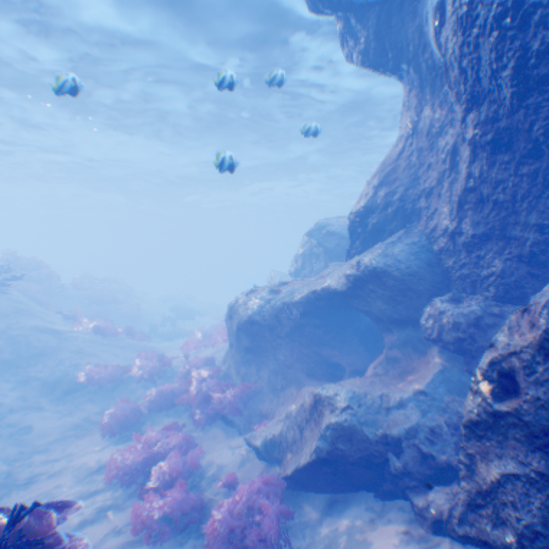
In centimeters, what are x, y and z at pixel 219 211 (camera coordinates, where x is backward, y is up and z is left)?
(-7075, 963, 804)

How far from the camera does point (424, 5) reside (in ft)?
26.8

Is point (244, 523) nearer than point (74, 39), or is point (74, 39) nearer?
point (244, 523)

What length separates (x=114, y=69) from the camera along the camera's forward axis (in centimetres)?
2207

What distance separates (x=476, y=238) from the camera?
823 centimetres

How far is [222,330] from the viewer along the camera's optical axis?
18572 millimetres

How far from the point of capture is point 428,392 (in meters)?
7.86

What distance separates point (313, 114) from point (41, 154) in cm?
2356

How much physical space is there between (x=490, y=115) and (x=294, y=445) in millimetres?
7023

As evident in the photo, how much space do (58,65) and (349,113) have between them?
15.3 metres

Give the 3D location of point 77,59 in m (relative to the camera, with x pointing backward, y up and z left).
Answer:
(-21.14, 9.55, 8.69)

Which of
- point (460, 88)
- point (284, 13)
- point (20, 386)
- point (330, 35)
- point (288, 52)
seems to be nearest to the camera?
point (460, 88)

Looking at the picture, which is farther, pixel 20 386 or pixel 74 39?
pixel 74 39

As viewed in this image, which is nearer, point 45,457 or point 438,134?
point 438,134

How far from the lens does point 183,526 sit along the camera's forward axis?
8.49 metres

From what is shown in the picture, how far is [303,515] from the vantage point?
820 centimetres

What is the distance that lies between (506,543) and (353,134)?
29320 millimetres

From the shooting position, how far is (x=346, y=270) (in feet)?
35.5

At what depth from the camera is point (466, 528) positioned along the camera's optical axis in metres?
5.47

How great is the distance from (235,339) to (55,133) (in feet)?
84.9

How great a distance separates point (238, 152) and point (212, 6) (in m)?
19.7

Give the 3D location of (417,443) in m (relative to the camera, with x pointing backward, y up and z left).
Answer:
(-7.23, -2.69, -2.30)

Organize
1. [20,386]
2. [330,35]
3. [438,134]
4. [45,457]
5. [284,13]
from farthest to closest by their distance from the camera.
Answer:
[330,35], [284,13], [20,386], [45,457], [438,134]
